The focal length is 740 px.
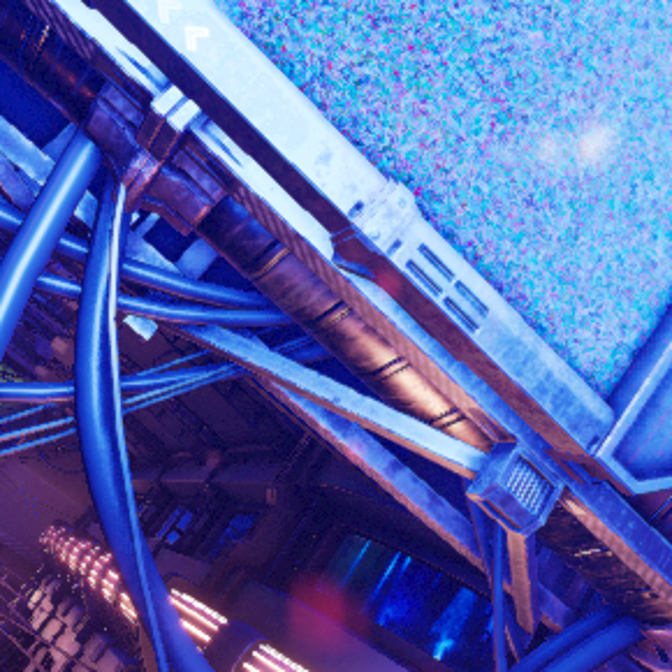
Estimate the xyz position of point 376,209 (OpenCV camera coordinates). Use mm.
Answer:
(158, -459, 2776)

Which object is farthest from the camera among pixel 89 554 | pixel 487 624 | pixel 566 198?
pixel 89 554

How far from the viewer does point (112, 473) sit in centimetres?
409

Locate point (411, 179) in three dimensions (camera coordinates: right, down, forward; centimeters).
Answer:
(31, -62, 301)

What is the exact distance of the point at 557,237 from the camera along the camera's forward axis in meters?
3.23

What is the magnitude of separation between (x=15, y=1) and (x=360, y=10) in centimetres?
185

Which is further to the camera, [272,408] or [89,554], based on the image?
[89,554]

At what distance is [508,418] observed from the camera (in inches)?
151

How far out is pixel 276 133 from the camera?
105 inches

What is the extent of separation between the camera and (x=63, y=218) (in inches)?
159

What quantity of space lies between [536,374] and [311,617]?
723 centimetres

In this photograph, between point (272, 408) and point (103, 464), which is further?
point (272, 408)

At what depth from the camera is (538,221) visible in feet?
10.5

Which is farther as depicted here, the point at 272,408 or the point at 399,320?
the point at 272,408

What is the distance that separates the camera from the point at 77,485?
119ft

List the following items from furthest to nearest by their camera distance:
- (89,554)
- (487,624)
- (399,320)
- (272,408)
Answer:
1. (89,554)
2. (272,408)
3. (487,624)
4. (399,320)

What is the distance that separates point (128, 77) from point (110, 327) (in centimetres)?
125

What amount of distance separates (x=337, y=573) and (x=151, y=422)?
9994mm

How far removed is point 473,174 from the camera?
310 cm

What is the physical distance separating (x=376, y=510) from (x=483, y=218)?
765 centimetres

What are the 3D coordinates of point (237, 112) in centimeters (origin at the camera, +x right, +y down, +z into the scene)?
(-33, -77, 264)

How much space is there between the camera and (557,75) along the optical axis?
326 cm

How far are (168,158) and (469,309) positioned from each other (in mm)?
1820
